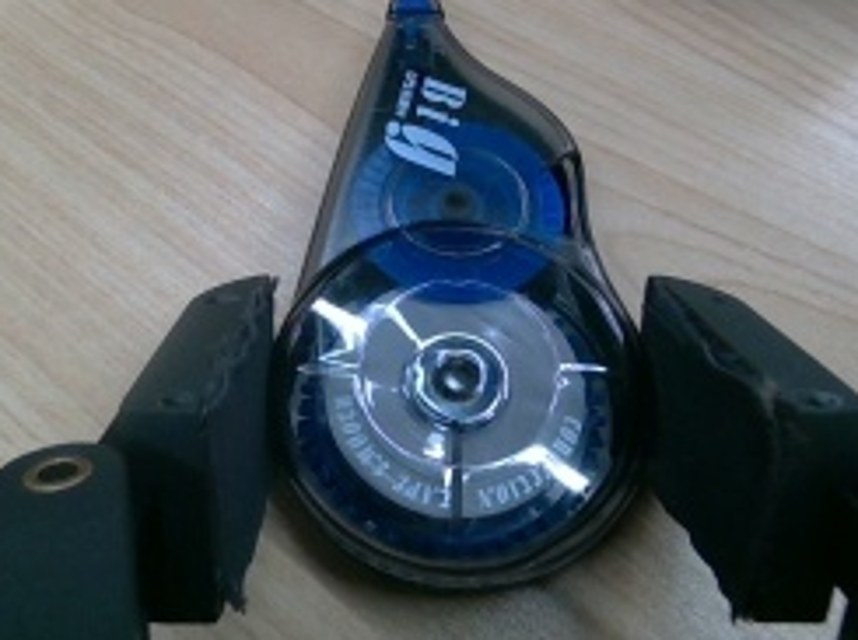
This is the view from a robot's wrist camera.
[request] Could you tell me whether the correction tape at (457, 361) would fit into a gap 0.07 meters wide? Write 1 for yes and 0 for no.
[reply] 1
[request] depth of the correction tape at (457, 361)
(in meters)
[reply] That's 0.086 meters.
